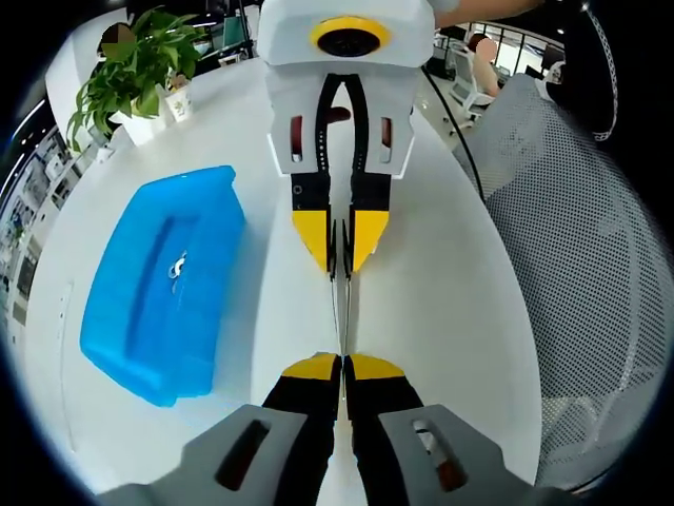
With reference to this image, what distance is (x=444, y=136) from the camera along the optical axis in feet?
5.447

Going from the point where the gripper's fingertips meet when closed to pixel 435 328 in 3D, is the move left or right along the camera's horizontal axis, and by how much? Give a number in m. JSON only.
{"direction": "right", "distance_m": 0.060}

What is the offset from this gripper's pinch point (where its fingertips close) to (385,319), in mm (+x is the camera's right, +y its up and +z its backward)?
(26, 15, -24)

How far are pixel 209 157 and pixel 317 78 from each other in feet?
0.773

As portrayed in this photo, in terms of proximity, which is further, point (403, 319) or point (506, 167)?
point (506, 167)

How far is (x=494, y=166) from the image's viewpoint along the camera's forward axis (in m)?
0.216

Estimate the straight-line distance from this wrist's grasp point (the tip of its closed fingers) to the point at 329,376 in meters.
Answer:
0.033

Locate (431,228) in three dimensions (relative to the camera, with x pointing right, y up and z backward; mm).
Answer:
(78, 22, -180)

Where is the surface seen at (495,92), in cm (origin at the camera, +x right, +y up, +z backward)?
(125.1, 130.6, -109.7)

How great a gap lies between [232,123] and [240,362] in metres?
0.369

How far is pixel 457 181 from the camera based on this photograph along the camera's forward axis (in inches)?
8.47

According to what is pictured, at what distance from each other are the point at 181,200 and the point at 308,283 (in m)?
0.143

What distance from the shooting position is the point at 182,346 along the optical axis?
88mm

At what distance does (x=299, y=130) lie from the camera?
0.355 ft

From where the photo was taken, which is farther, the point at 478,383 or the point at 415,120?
the point at 415,120

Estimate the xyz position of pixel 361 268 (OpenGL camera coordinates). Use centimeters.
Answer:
(1.5, -1.1, -16.0)

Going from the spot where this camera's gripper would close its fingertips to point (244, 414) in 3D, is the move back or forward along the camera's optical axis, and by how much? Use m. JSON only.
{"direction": "back", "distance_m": 0.066}

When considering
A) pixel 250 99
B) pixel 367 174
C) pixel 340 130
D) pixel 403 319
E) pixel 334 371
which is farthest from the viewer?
pixel 250 99

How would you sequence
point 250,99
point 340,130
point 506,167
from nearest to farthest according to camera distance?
point 506,167 < point 340,130 < point 250,99

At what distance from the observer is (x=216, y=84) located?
550 mm

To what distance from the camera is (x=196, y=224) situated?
0.181m

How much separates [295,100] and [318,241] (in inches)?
3.36

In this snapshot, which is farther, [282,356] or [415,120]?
[415,120]

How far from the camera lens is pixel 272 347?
0.129 metres

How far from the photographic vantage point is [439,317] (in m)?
0.139

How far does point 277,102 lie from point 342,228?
10.7 centimetres

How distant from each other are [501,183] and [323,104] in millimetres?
241
